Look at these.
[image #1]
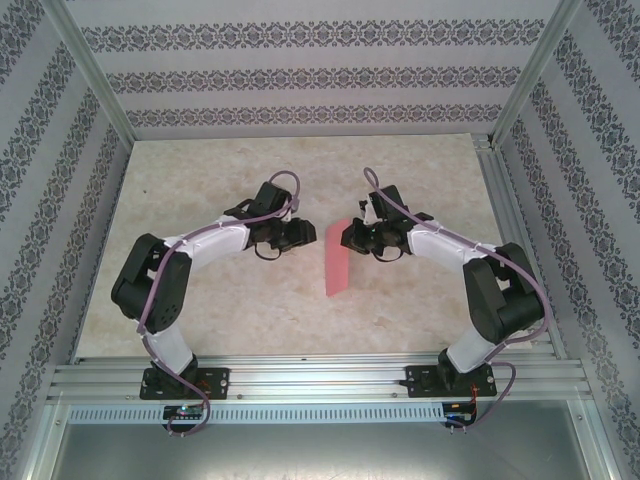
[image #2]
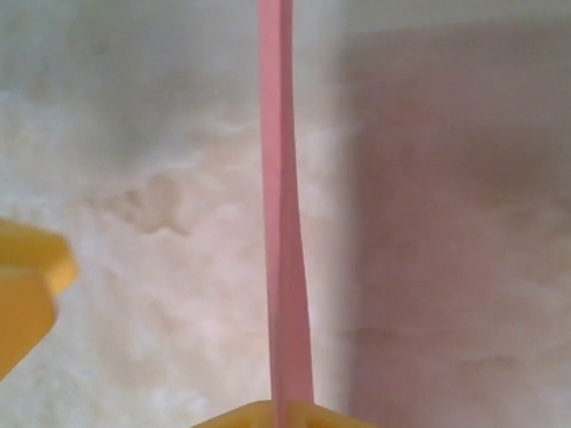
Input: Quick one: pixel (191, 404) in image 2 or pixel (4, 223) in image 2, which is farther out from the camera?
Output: pixel (191, 404) in image 2
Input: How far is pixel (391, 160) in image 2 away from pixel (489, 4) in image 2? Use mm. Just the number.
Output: 48
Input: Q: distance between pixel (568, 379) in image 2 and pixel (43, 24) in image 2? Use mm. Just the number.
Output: 275
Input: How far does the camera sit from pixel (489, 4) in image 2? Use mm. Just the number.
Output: 133
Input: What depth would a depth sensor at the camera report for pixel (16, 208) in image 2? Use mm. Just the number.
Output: 319
